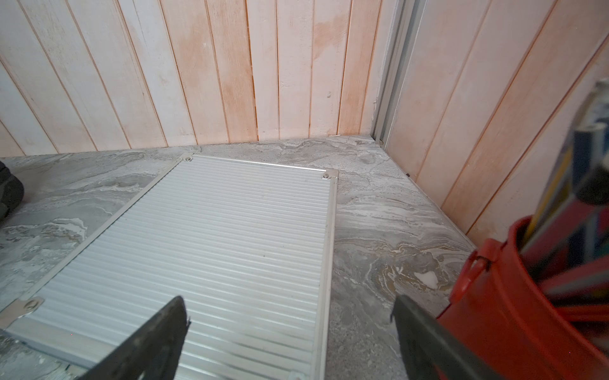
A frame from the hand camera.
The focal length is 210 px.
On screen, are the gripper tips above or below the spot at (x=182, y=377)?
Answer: Above
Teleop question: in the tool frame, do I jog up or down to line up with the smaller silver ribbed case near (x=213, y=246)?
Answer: Down
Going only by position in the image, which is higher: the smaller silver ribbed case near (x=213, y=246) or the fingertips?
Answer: The smaller silver ribbed case near (x=213, y=246)
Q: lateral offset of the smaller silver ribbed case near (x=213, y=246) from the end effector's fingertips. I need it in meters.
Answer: Left: 0.067 m
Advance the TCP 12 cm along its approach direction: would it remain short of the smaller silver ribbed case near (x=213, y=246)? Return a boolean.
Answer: False
